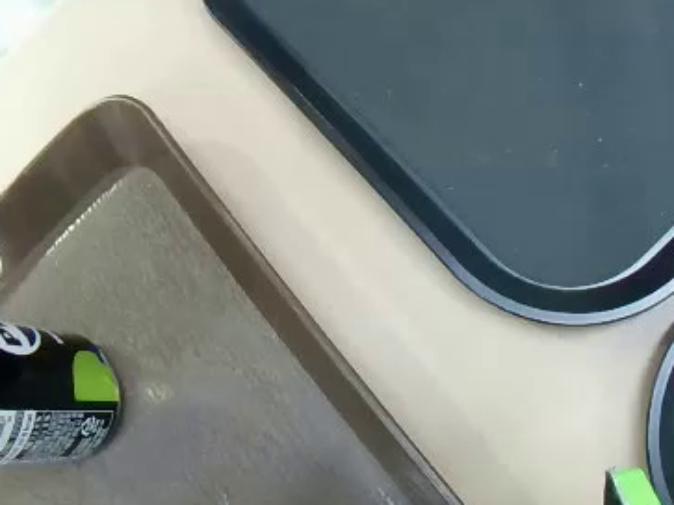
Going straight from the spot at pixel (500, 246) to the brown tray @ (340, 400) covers 0.082 metres.
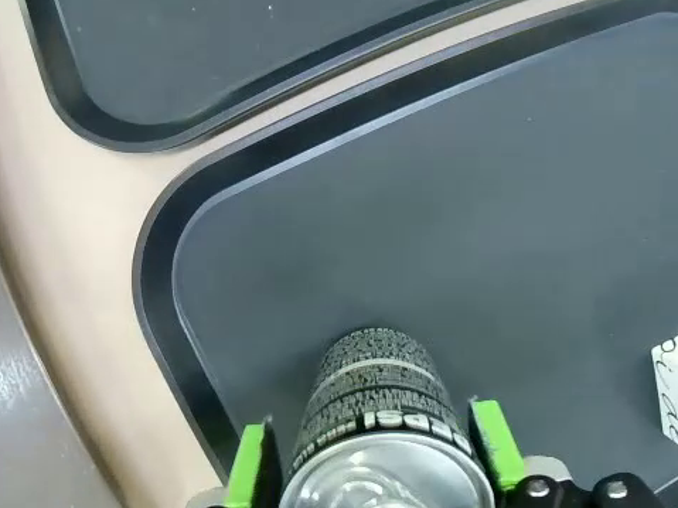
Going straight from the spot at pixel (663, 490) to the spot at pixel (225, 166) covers 0.290 metres.
